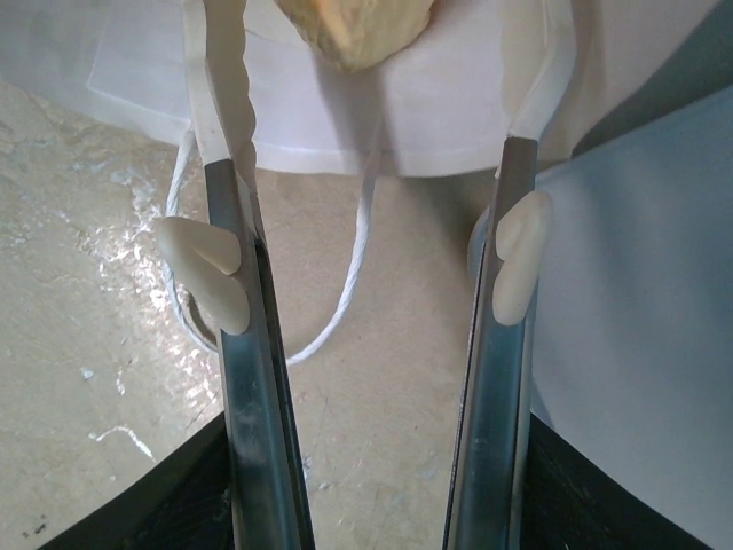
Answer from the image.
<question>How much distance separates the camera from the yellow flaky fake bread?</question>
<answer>~5.9 inches</answer>
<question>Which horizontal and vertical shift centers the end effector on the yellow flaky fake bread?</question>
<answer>left: 0.3 inches / up: 2.9 inches</answer>
